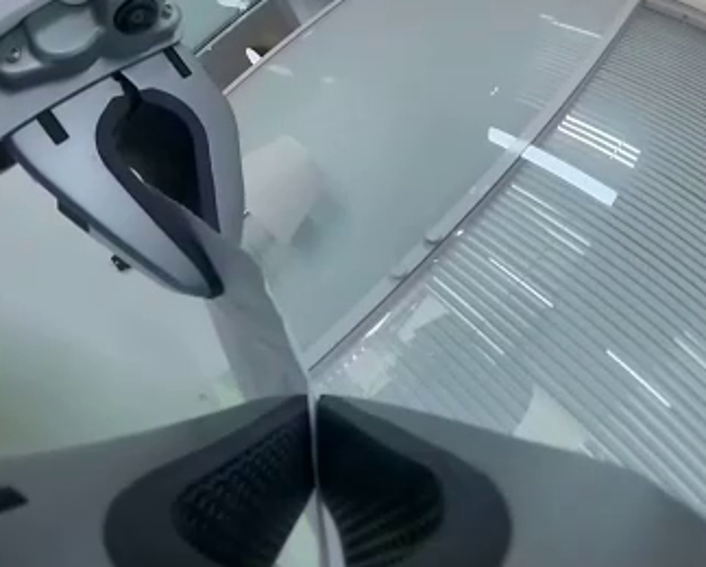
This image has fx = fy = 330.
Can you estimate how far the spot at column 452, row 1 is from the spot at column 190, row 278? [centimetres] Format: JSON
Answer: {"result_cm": 112}
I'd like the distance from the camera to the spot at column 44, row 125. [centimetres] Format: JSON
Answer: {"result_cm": 8}
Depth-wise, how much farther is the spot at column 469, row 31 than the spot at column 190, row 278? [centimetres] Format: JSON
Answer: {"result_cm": 58}
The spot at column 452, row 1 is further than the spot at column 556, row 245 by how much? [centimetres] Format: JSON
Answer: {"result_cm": 27}
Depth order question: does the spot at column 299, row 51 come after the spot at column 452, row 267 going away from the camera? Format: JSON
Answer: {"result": true}
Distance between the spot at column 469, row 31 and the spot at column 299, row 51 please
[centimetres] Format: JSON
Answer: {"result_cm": 54}
